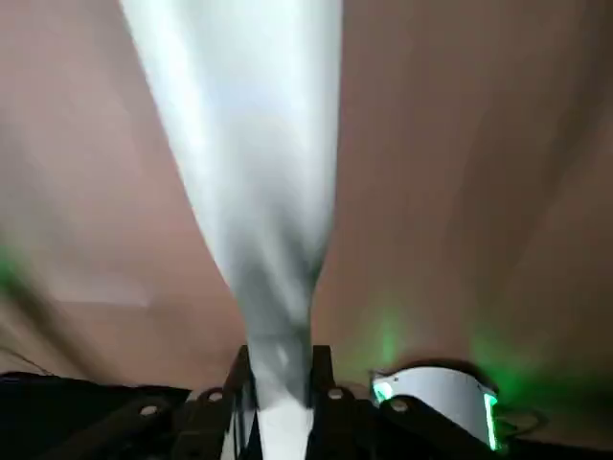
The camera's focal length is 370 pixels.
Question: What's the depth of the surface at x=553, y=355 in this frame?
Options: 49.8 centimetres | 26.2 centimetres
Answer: 49.8 centimetres

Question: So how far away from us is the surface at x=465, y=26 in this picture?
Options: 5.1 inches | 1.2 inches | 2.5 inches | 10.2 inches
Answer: 10.2 inches

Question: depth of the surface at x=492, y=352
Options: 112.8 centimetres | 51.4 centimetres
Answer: 51.4 centimetres

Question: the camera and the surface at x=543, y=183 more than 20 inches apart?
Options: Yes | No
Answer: No

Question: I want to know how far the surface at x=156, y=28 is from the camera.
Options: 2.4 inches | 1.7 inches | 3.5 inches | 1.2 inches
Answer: 3.5 inches

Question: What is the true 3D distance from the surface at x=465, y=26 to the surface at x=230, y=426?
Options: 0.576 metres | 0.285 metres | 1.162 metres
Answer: 0.285 metres

